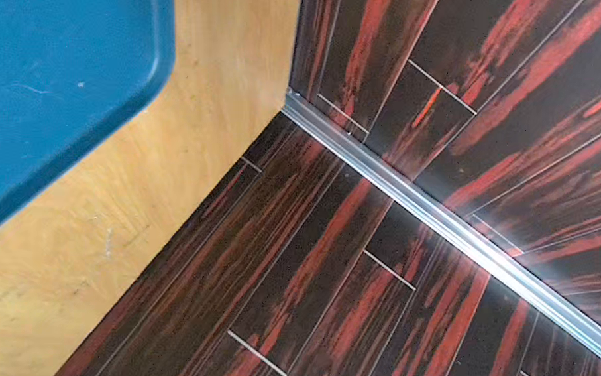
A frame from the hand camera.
The surface at [37, 91] has a depth from the camera of 11 in.
The surface at [484, 196] sits 26 in from the camera.
The surface at [482, 233] is at a depth of 30 in.
In this image, the surface at [391, 67] is behind the surface at [3, 342] by roughly 4 in.
The depth of the surface at [169, 360] is 28 in.
The photo places the surface at [16, 250] at a depth of 15 in.
The Euclidean distance from the surface at [484, 196] to the surface at [169, 360] measures 21 in.
